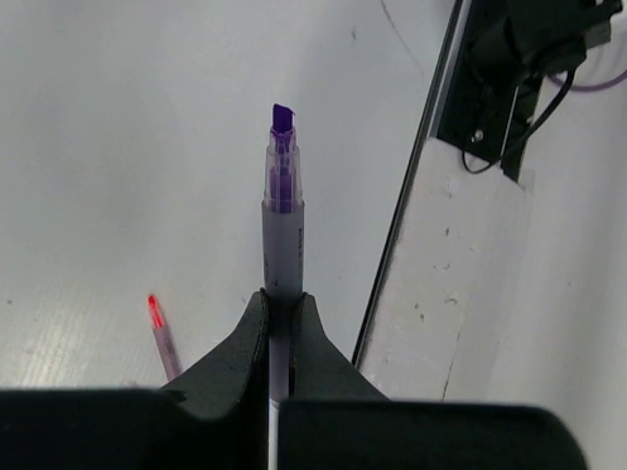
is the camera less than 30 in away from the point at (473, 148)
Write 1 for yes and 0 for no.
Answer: 1
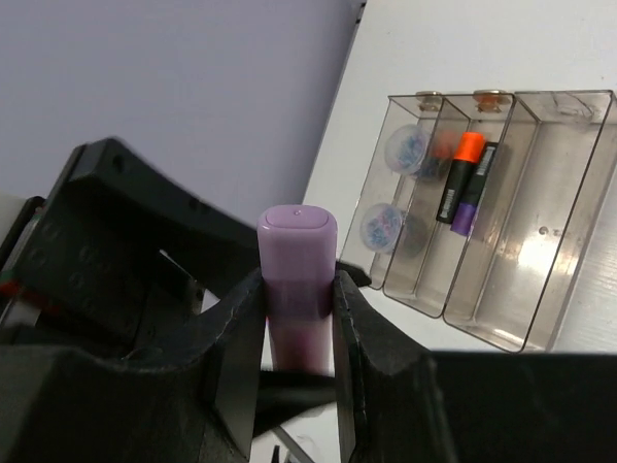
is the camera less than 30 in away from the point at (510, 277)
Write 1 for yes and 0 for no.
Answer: 1
